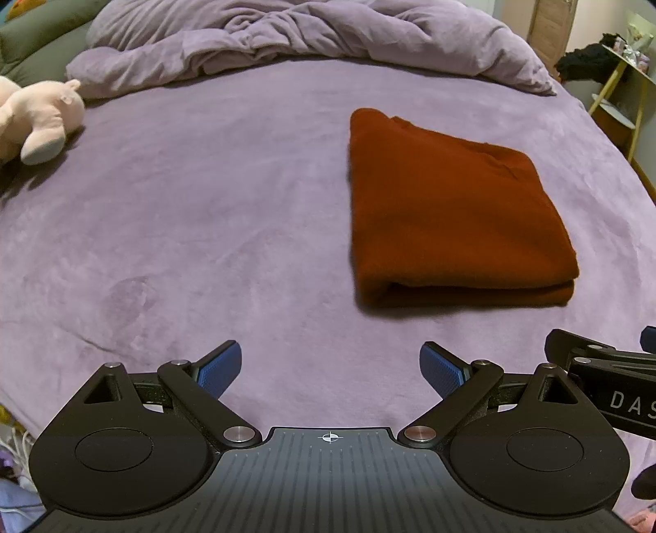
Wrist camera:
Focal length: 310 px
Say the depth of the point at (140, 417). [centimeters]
around 6.0 centimeters
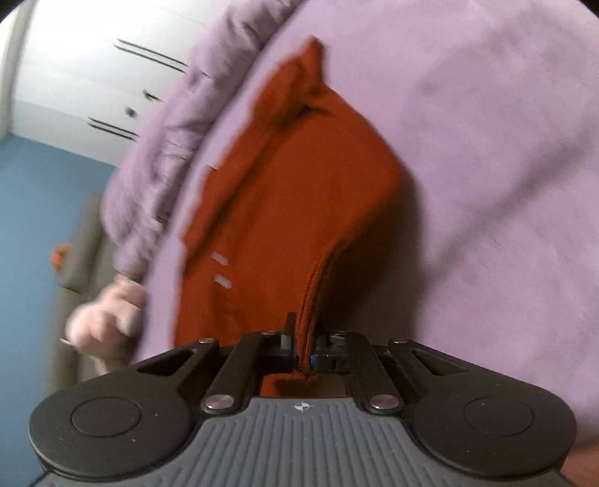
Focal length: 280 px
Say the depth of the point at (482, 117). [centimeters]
around 11.9 centimeters
